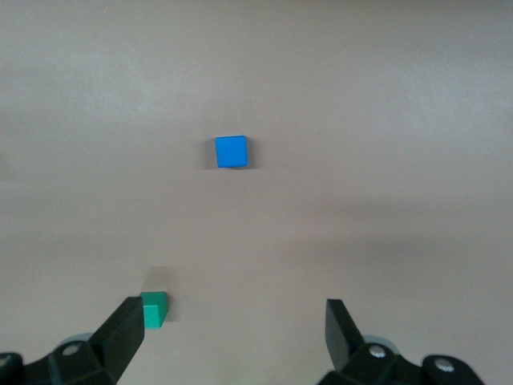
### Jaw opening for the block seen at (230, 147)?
The block seen at (230, 147): about 4.9 cm.

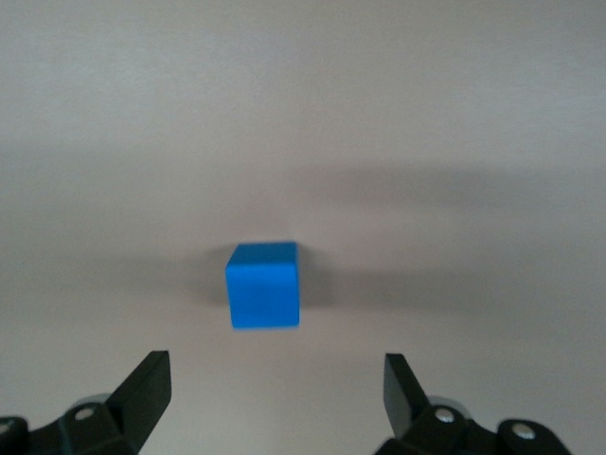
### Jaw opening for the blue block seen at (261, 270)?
The blue block seen at (261, 270): about 4.9 cm.

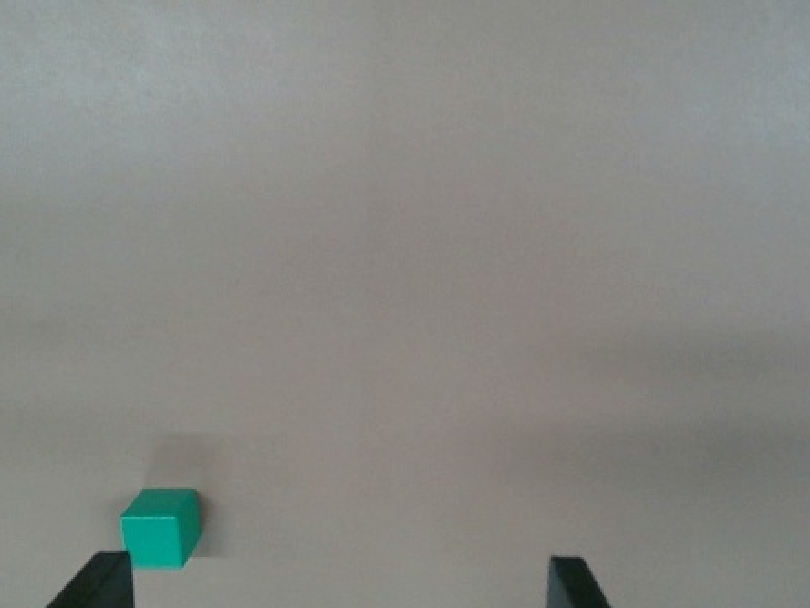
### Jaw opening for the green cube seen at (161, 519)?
The green cube seen at (161, 519): about 6.4 cm.

